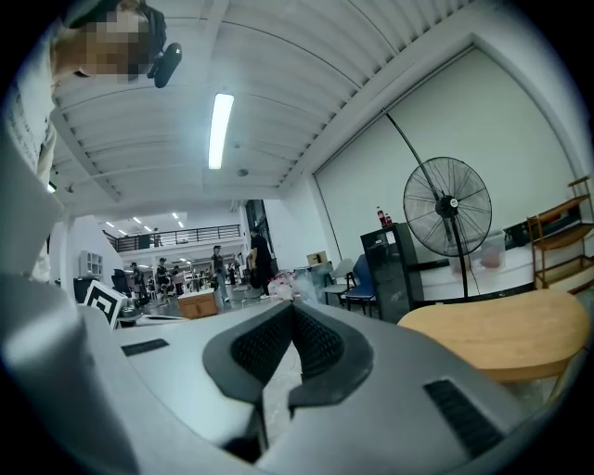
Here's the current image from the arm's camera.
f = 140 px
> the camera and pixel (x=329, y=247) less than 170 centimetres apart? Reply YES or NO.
NO
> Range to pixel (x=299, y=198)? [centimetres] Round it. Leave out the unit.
305
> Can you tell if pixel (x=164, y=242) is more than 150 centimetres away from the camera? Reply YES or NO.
YES
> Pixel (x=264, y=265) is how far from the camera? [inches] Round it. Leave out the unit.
122
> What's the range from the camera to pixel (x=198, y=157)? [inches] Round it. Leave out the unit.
73
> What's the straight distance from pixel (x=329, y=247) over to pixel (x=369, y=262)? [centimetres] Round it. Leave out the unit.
121
